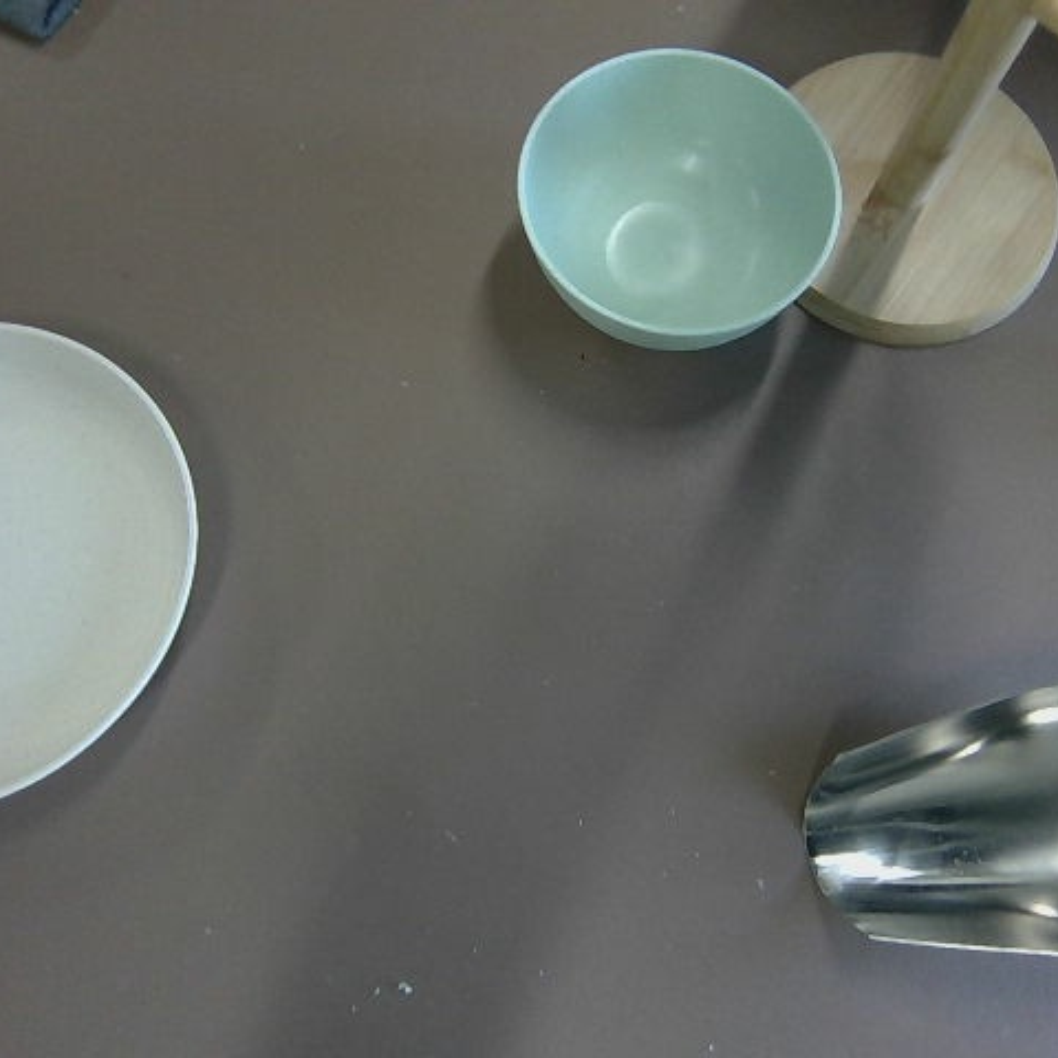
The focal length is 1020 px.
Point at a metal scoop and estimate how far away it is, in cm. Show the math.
Location: (1048, 821)
Edge pixels: (1042, 691), (1042, 953)
Size in pixels = 953 - 691 = 262 px
Physical size ≈ 9.7 cm
Depth = focal length * physical size / size in pixels = 1020 * 9.7 / 262 = 37.8 cm
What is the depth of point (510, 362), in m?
0.459
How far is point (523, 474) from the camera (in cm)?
44.5
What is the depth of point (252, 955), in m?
0.393
